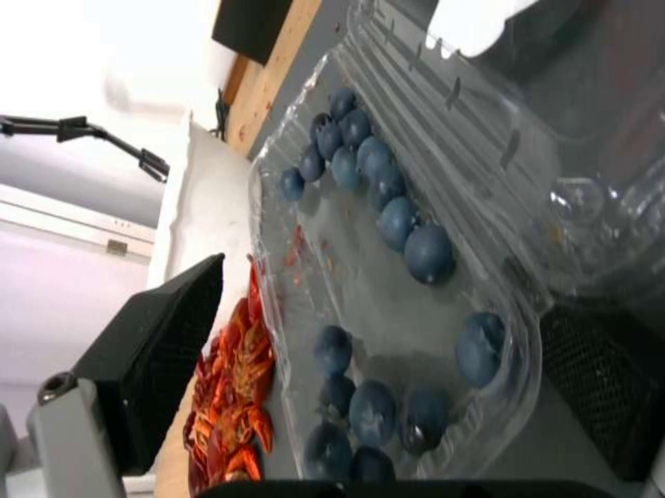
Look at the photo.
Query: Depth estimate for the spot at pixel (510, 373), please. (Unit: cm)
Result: 11.3 centimetres
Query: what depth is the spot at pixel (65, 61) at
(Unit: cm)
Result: 66.4 centimetres
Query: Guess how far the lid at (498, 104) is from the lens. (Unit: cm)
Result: 13.6 centimetres
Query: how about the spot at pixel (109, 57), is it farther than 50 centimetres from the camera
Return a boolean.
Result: True
